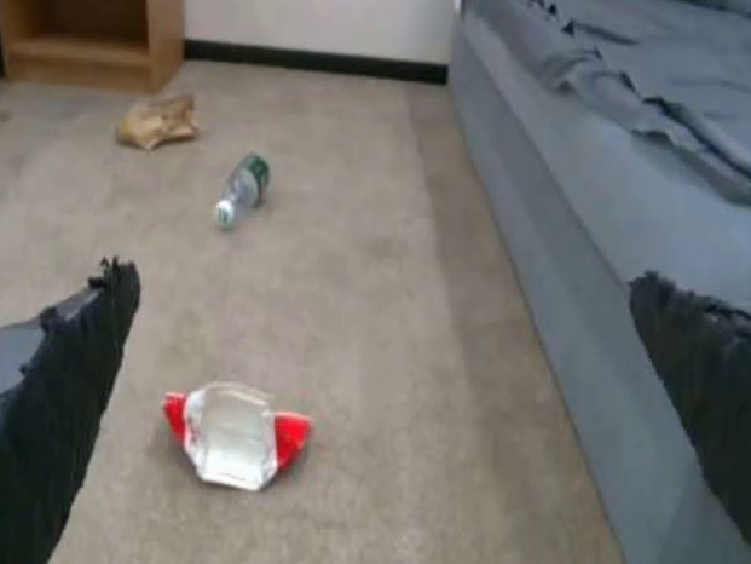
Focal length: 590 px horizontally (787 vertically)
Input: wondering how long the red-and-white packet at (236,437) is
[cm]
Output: 14.5 centimetres.
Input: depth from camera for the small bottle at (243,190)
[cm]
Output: 105.5 centimetres.
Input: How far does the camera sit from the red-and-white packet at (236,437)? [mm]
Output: 613 millimetres.
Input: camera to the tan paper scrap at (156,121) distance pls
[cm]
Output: 128.3 centimetres.
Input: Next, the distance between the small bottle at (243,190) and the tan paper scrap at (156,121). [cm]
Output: 35.1 centimetres.
